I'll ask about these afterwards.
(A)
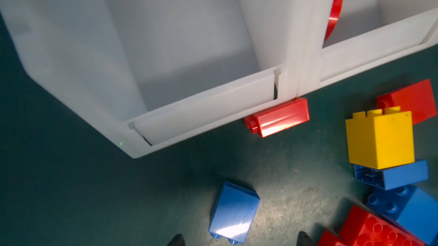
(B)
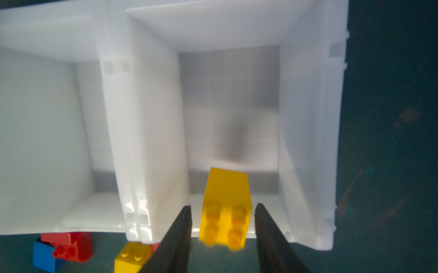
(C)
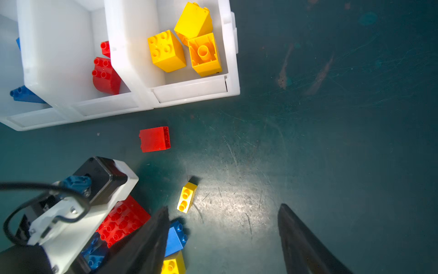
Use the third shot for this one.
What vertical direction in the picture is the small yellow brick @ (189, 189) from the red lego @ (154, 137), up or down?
down
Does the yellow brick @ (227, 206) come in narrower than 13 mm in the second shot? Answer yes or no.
no
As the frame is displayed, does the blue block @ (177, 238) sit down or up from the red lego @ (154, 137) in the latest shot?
down
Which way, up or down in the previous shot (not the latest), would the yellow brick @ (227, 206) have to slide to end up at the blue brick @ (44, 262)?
down
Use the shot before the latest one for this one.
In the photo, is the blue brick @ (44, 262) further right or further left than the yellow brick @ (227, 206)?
left
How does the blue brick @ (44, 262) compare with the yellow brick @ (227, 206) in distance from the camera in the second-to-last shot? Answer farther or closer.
farther
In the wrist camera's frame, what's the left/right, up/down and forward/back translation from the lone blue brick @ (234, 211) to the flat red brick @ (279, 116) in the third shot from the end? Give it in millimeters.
right by 33, up by 70, back by 18
